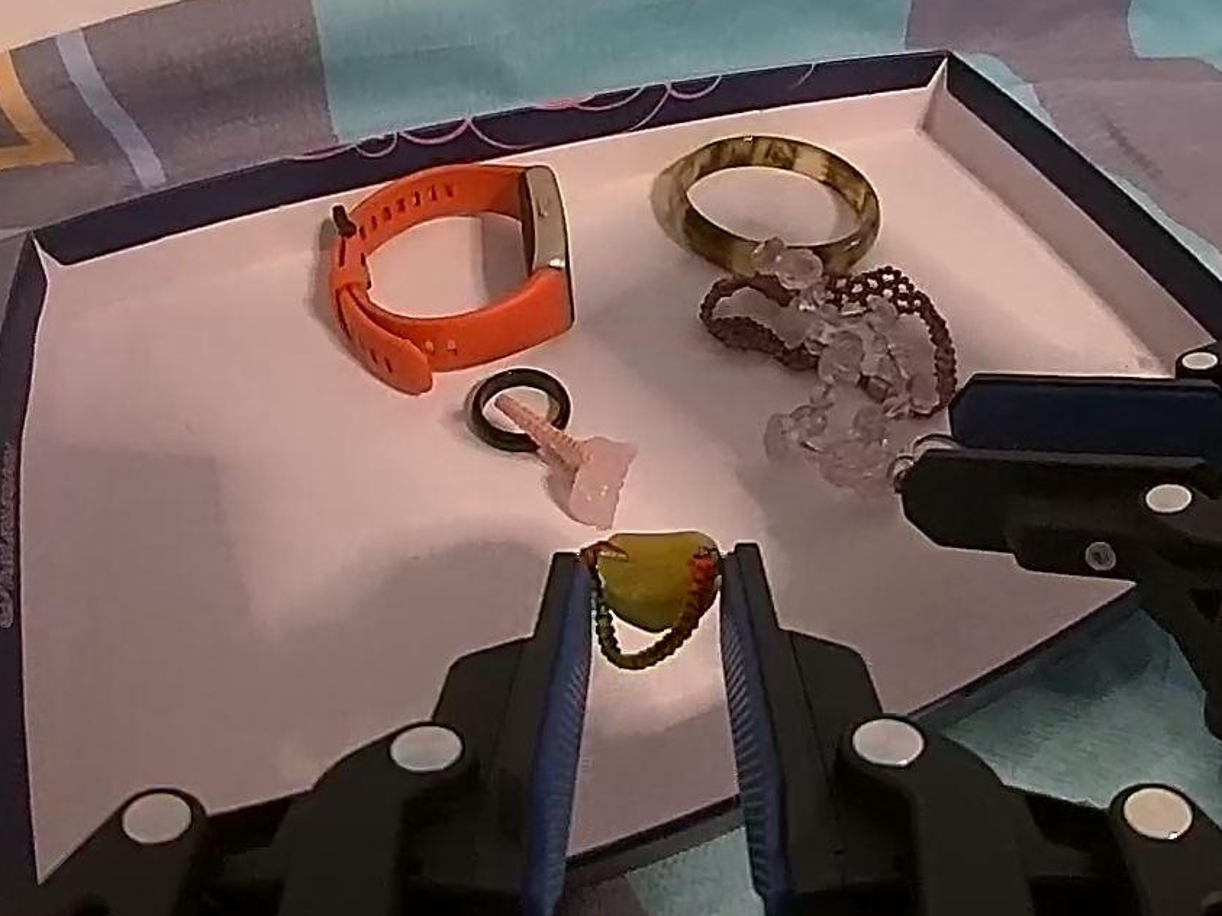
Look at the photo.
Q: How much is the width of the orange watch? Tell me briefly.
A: 0.059 m wide.
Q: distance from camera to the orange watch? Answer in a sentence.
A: The camera is 0.193 m from the orange watch.
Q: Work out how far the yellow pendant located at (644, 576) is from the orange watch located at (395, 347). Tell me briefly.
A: Somewhere around 0.094 m.
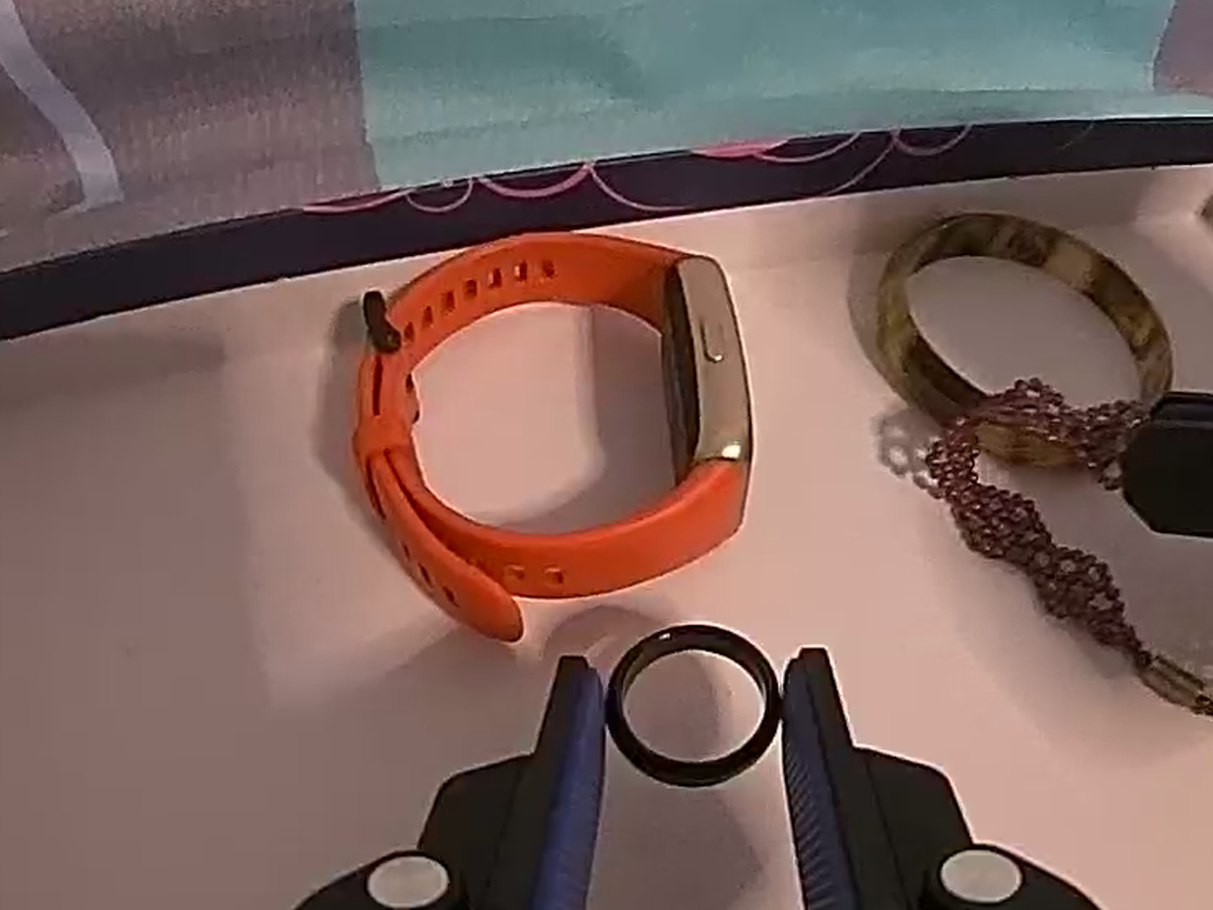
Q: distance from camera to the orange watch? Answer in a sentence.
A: The camera is 0.135 m from the orange watch.
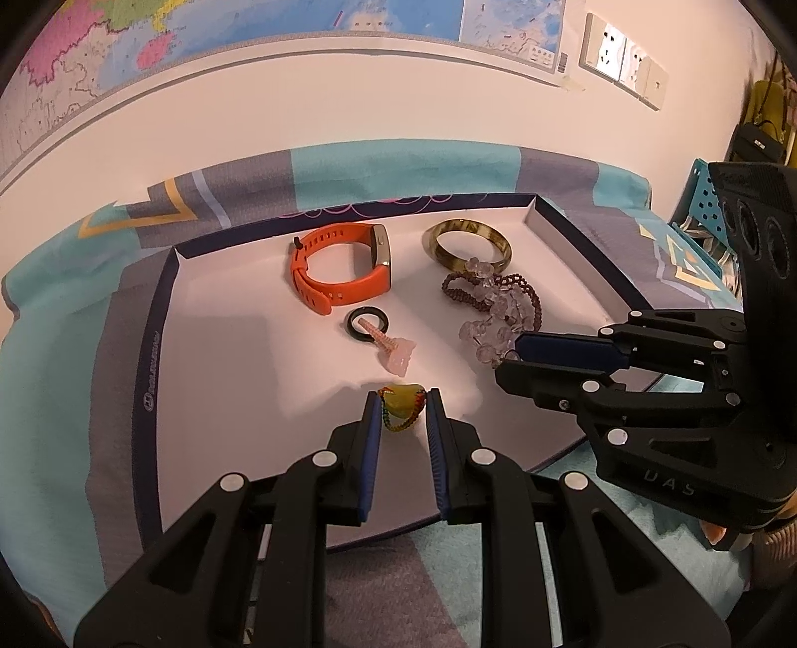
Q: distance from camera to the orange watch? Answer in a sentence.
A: The camera is 0.158 m from the orange watch.
